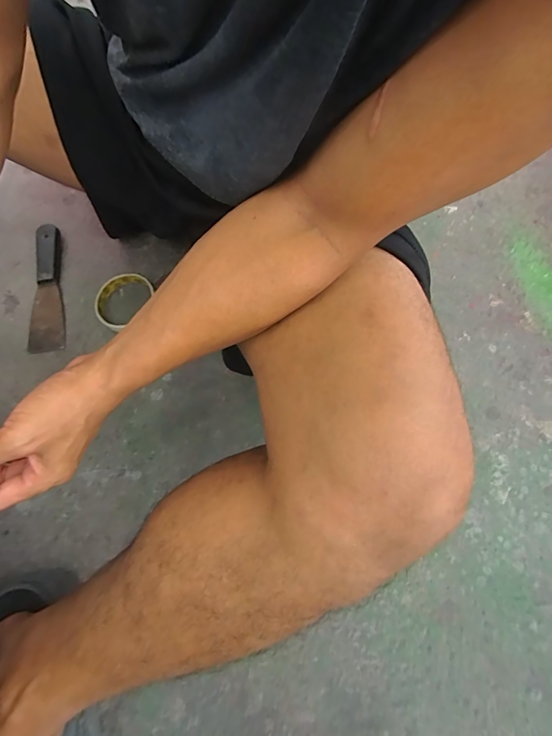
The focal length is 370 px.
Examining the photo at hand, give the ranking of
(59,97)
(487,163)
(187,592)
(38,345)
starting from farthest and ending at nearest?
1. (38,345)
2. (59,97)
3. (187,592)
4. (487,163)

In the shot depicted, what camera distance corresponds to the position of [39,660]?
11.91 inches

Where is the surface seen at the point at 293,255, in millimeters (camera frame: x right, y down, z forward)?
(12, -77, 245)

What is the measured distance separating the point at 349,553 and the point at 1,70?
1.254 feet

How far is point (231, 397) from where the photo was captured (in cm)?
47.1

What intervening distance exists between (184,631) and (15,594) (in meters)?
0.233

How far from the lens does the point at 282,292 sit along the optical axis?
25.5 centimetres

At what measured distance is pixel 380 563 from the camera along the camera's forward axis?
0.669ft

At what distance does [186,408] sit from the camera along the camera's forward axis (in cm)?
47.0

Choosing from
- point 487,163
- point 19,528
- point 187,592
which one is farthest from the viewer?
point 19,528

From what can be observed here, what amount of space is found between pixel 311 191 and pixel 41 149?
341 mm

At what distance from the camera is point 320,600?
8.73 inches

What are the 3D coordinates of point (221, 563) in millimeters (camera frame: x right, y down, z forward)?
(-34, 125, 243)

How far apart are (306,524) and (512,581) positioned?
33.2 cm

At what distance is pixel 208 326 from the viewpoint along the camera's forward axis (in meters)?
0.271

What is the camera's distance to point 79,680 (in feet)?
0.940

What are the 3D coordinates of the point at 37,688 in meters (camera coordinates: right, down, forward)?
(-0.177, 0.239, 0.293)

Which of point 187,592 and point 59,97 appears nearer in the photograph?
point 187,592

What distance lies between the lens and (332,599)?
22.0cm

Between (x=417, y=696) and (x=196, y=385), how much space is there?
15.94 inches

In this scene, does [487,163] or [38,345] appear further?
[38,345]

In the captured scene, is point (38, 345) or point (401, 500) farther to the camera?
point (38, 345)

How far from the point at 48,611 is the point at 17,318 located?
0.384 metres
